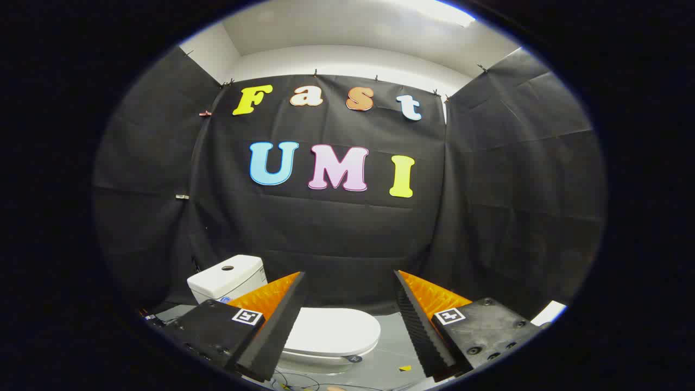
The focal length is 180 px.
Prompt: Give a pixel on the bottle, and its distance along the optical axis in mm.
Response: Not in this picture

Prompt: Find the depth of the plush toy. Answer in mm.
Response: Not in the image

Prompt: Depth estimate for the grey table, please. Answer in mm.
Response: Grey table not found

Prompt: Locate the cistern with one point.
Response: 228,278

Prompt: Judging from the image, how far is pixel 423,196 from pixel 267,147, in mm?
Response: 1103mm

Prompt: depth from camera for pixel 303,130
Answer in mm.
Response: 1076mm

